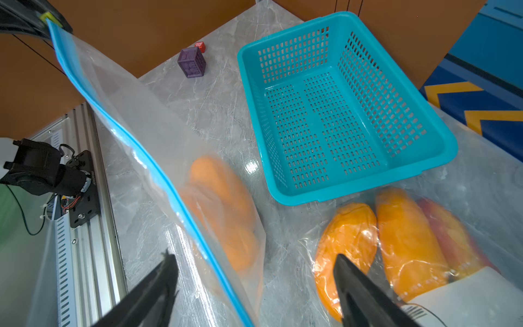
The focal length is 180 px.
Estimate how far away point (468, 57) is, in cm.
31.7
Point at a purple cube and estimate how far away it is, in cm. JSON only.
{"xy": [191, 61], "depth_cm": 51.9}
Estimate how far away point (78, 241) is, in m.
0.418
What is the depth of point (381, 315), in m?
0.061
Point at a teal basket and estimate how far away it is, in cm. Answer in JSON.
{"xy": [349, 131], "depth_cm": 39.5}
